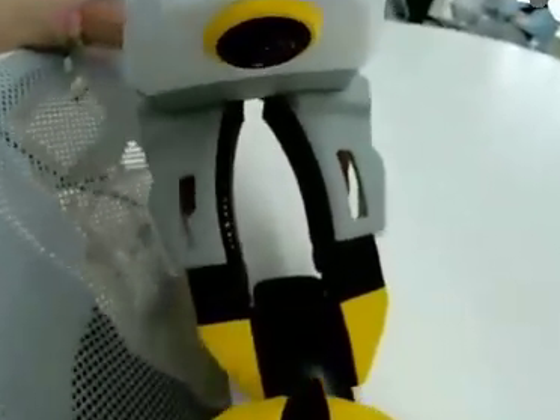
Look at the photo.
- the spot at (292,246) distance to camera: 19.1 centimeters
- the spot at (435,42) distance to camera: 53.8 centimeters
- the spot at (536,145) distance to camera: 27.3 centimeters
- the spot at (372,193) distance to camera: 11.9 centimeters
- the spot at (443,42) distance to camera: 54.6 centimeters
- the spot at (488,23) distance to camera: 163.7 centimeters
